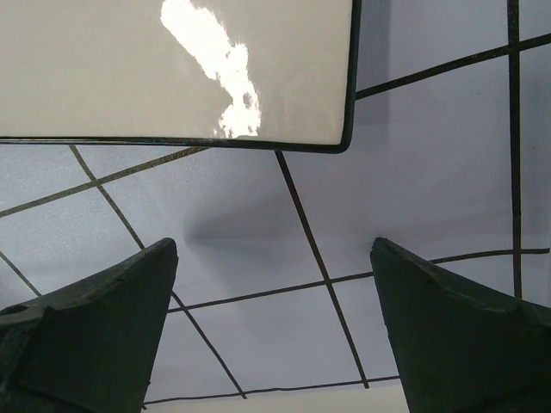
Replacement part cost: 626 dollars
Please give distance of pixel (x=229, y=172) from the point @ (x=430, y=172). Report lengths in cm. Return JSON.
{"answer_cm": 8.2}
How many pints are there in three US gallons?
There are 24 pints in three US gallons.
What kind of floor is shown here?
Pale tiles with dark grout lines
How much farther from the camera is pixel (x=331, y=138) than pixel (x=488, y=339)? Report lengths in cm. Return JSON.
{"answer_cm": 3.6}
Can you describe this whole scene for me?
A glossy cream surface with a dark rim and a rounded corner fills the upper left, with a bright patch of light reflected on it. Pale floor tiles separated by dark lines cover most of the rest. Two black gripper fingers reach in from the lower left and lower right, with nothing between them.
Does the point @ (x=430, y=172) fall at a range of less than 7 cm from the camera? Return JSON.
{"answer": false}
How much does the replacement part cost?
The replacement part costs 626 dollars.
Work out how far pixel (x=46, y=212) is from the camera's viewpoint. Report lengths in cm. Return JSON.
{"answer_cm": 16.5}
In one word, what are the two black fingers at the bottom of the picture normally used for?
Gripping
